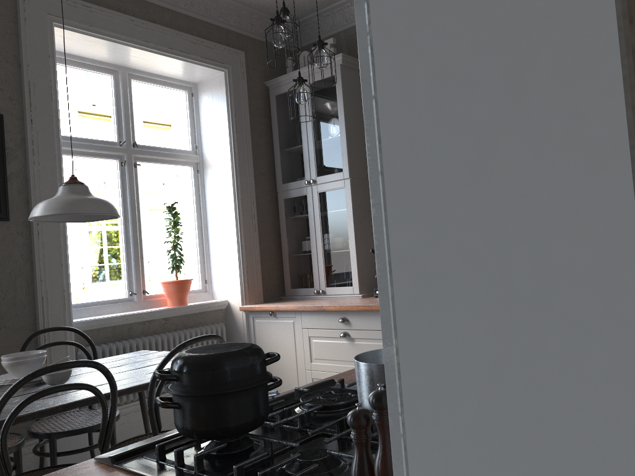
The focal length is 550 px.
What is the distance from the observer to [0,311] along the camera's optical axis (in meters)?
3.08

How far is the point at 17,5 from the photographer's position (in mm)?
3275

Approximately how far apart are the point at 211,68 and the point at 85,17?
3.37ft

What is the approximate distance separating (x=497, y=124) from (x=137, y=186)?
4.23 m

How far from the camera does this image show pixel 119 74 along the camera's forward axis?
417 cm

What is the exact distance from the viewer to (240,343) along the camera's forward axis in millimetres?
1036

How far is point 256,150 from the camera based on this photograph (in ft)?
15.4

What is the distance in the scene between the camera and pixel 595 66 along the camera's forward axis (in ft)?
1.04

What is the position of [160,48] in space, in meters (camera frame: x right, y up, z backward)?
(-1.32, 1.38, -4.01)

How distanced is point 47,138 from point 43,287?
2.96 feet

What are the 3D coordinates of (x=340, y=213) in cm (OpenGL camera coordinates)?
(0, 19, -434)

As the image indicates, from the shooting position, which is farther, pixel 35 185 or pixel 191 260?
pixel 191 260

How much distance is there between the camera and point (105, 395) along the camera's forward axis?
2.13 meters

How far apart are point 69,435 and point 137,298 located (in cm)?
156

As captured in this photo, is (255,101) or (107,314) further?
(255,101)

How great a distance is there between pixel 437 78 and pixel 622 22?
0.38 ft

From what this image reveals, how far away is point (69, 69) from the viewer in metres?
7.52

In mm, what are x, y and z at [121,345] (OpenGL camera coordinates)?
(-1502, -737, -3762)

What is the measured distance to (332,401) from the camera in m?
1.17

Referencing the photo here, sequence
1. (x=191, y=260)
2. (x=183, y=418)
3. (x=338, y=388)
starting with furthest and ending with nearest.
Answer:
(x=191, y=260), (x=338, y=388), (x=183, y=418)

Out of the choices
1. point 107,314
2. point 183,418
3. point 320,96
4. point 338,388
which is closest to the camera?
point 183,418

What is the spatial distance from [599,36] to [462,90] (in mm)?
87
